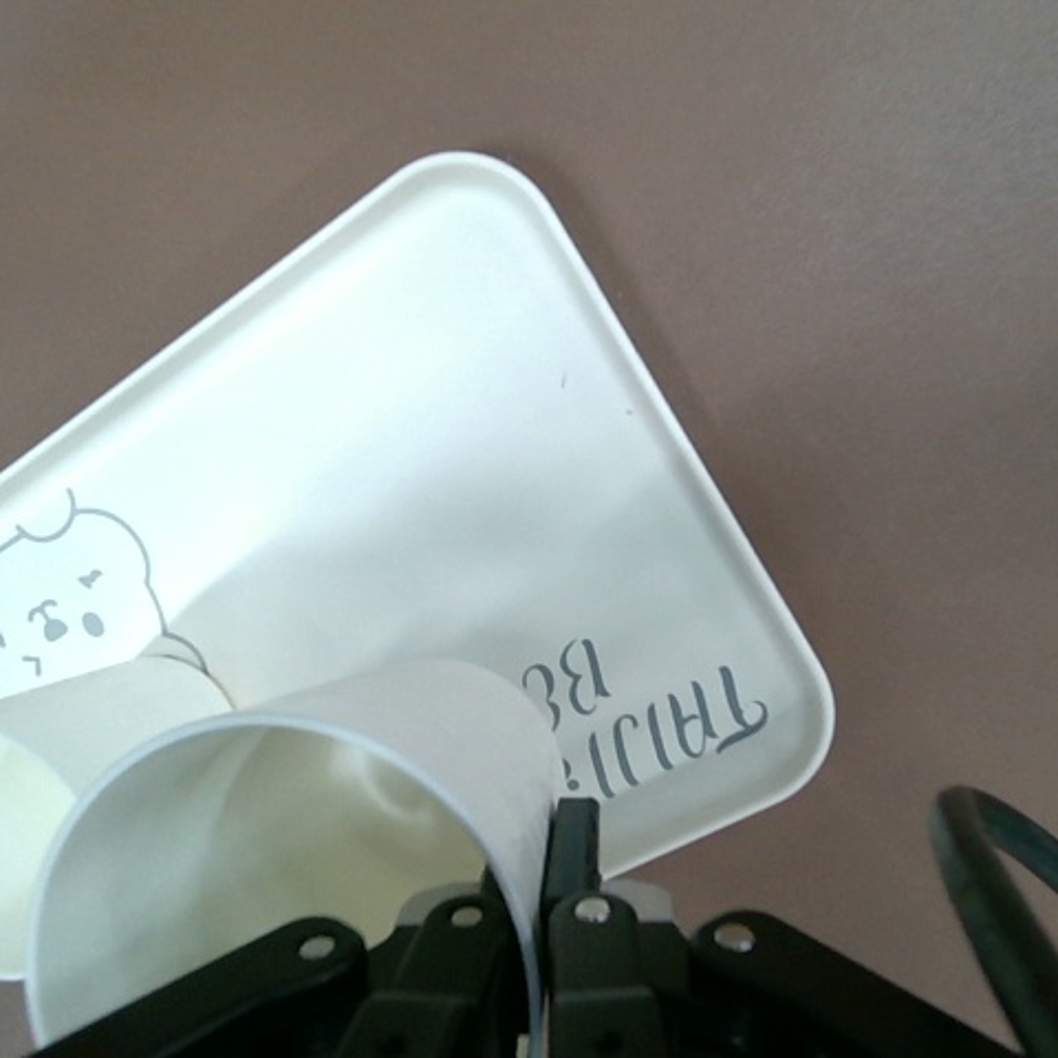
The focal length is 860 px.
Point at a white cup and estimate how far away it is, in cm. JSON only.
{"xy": [342, 799], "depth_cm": 19.9}
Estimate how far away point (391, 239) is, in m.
0.262
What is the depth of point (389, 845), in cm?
20.2
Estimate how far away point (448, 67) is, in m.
0.253
